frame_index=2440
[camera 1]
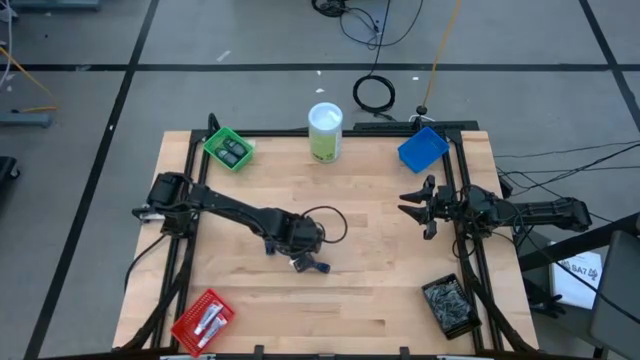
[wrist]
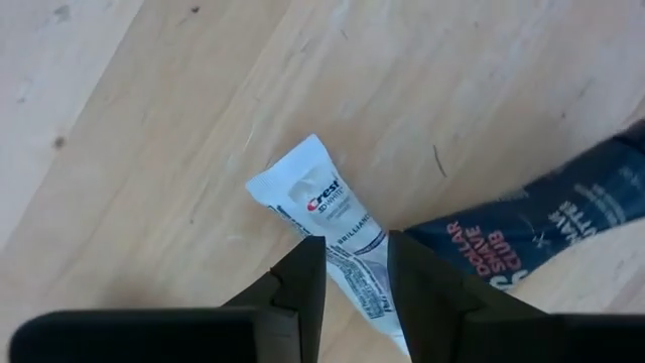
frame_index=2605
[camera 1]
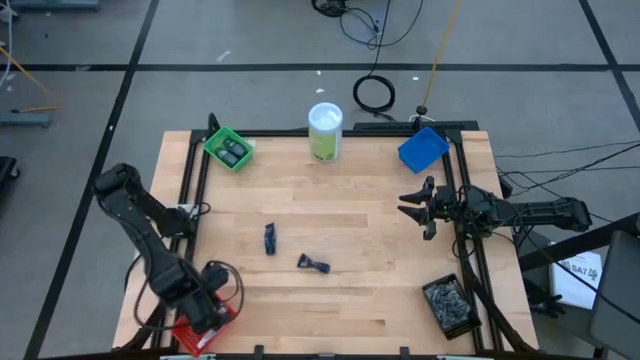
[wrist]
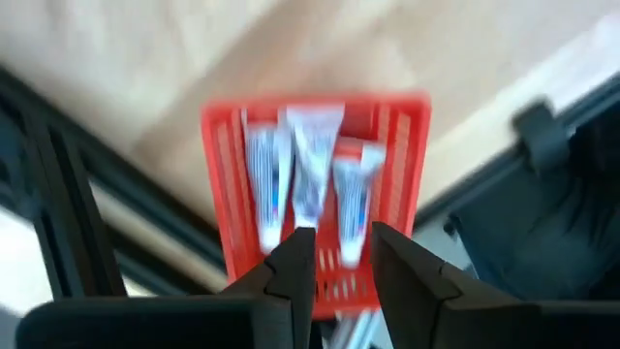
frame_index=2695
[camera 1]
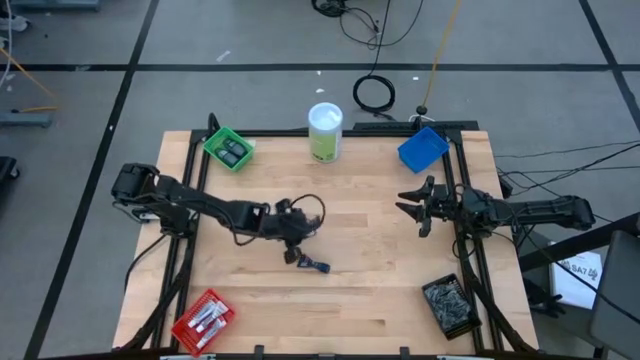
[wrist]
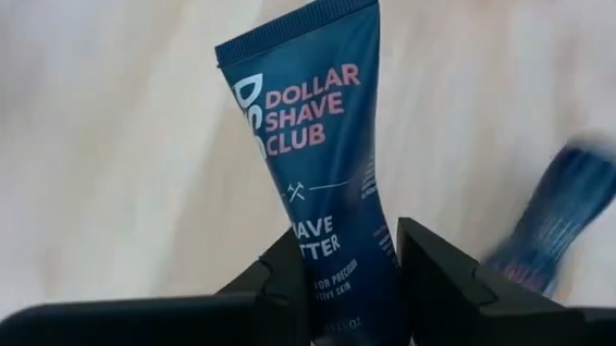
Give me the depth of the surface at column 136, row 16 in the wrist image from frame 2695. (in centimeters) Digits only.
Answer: 22.8
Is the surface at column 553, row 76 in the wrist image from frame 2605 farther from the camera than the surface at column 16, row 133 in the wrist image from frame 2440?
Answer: Yes
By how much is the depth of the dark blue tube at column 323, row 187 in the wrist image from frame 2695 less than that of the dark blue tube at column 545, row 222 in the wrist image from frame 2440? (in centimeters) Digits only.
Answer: 3.9
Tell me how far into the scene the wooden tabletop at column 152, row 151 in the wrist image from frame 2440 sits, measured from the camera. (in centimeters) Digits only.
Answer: 13.8
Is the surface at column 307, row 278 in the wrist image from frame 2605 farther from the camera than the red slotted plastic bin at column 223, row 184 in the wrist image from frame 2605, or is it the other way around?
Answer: red slotted plastic bin at column 223, row 184 in the wrist image from frame 2605
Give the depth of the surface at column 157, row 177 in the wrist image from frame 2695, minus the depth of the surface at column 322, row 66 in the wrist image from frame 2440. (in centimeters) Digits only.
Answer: 6.0
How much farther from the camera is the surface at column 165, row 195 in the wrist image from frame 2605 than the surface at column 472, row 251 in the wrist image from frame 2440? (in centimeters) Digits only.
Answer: 10.6
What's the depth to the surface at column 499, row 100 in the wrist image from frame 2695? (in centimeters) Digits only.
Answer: 20.1
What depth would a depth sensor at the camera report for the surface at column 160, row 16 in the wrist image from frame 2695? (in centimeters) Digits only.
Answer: 22.8
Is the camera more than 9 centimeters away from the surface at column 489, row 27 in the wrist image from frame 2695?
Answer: Yes
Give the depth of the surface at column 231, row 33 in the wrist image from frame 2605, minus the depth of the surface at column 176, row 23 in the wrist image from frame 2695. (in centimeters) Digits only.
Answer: -3.3
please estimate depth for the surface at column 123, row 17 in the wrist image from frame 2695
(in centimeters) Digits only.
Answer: 22.8
